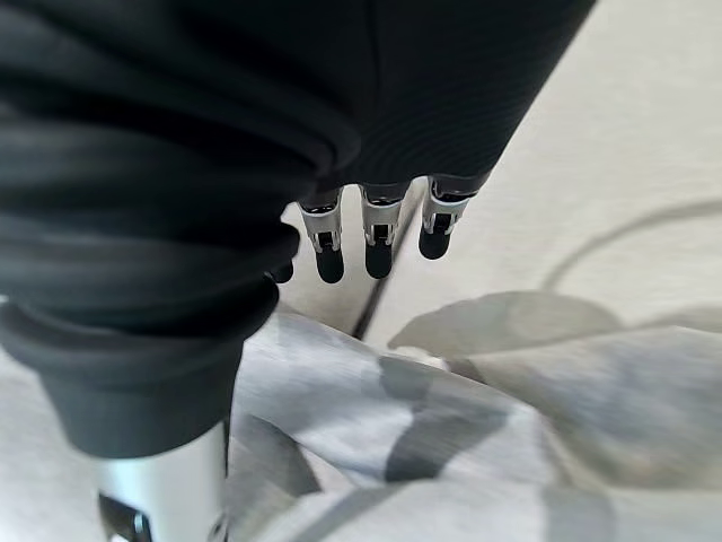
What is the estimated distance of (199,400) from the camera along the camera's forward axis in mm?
62

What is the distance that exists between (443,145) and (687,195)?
7.55 inches

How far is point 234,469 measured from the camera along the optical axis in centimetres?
15.4

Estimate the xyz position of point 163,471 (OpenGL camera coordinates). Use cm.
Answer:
(-3.1, -3.1, -6.2)

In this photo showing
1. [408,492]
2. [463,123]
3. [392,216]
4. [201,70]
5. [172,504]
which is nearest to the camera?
[201,70]

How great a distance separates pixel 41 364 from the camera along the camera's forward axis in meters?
0.053

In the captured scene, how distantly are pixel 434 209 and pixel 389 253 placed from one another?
0.031 meters

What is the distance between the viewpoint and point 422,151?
9.4 cm

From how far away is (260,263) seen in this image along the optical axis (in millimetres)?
62

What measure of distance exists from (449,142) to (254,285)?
0.063 metres

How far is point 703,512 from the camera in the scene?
81 millimetres

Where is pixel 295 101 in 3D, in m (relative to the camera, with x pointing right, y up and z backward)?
(-0.008, 0.029, -0.056)

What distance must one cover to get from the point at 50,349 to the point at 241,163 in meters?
0.039

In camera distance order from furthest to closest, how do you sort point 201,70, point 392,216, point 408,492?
point 392,216, point 408,492, point 201,70

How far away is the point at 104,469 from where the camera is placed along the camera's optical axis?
0.196 feet

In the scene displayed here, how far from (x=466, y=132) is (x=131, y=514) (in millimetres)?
107

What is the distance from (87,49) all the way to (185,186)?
0.017 metres

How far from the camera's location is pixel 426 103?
0.255 feet

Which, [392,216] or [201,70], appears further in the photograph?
[392,216]

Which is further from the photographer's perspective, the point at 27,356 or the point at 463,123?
the point at 463,123

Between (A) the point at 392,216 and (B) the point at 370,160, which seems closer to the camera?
(B) the point at 370,160

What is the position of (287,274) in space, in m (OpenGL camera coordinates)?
(-0.028, 0.007, -0.172)

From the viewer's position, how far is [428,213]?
159mm
